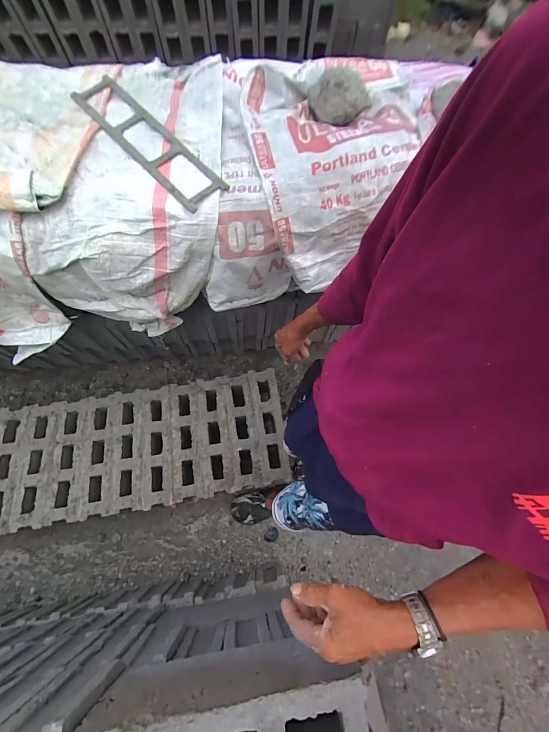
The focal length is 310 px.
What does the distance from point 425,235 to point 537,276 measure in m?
0.088

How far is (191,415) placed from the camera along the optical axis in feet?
3.612

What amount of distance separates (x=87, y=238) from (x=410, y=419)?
60.0 centimetres

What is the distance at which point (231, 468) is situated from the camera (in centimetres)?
103.4

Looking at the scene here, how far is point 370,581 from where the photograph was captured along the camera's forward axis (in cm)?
117.7

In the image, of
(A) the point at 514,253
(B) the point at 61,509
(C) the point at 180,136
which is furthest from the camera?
(B) the point at 61,509

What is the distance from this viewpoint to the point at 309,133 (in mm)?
610

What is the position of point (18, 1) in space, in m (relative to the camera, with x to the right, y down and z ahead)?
(-0.890, -1.267, 1.068)

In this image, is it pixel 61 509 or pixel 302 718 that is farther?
pixel 61 509

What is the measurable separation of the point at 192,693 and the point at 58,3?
1.978m

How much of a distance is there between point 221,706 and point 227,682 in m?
0.059

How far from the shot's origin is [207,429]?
3.551 feet

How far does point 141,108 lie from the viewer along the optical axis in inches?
23.89

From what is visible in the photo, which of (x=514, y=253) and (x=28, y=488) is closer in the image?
(x=514, y=253)

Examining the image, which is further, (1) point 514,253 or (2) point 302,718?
(2) point 302,718

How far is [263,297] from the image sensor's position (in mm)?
772

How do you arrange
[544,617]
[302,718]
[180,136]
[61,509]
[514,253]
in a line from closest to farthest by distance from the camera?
[514,253], [544,617], [302,718], [180,136], [61,509]

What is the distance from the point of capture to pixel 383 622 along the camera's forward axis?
0.337 meters

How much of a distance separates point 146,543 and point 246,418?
0.636 meters

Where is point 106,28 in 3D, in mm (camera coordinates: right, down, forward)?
(-624, -1252, 1140)

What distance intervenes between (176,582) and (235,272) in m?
1.145

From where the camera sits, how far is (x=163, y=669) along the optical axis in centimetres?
54.5

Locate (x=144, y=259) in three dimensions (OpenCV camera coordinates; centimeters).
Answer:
(-25.4, -21.0, 60.2)
